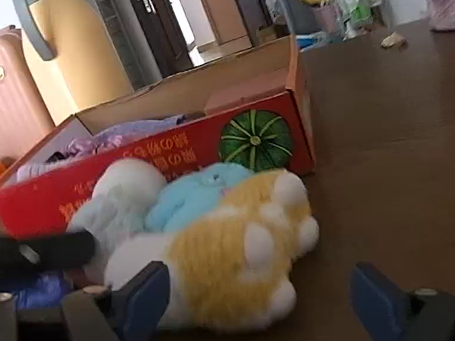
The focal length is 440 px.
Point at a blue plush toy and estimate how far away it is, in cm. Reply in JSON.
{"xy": [185, 200], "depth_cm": 30.4}
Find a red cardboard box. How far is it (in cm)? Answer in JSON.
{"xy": [41, 205], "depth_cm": 38.7}
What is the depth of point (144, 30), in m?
4.246
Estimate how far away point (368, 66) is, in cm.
55.1
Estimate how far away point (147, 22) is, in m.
4.313
